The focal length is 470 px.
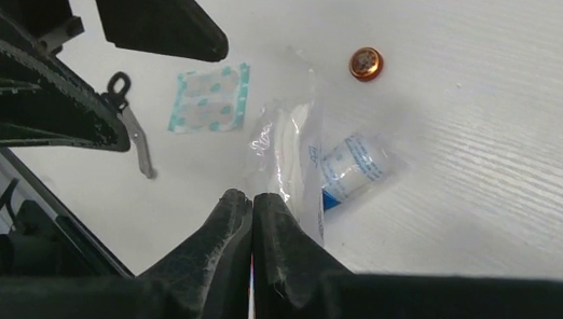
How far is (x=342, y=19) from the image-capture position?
0.389 metres

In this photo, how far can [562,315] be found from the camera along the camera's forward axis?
0.110 ft

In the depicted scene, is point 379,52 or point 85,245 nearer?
point 379,52

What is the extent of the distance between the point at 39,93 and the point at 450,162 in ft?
0.847

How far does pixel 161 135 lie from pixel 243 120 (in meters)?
0.103

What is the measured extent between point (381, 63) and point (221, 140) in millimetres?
160

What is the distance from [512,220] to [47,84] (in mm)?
271

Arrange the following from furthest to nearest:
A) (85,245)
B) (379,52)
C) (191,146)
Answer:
(85,245) → (191,146) → (379,52)

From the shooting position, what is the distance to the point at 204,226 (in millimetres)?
109

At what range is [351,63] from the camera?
36.9cm

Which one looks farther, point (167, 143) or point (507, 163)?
point (167, 143)

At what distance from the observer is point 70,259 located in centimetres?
49.3

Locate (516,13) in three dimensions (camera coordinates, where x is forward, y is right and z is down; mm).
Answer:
(319, 160, -100)

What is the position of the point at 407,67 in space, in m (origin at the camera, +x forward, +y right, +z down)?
(0.351, 0.094, -0.069)

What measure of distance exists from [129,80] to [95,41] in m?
0.101

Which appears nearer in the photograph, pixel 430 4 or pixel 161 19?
pixel 161 19

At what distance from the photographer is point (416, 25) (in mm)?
354

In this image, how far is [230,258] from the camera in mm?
91

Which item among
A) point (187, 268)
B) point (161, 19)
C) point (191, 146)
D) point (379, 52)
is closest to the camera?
point (187, 268)

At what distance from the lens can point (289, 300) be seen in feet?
0.217

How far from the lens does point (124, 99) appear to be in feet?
1.686

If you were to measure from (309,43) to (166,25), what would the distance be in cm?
19.9

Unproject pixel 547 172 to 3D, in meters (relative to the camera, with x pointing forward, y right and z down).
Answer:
(0.291, 0.163, 0.008)
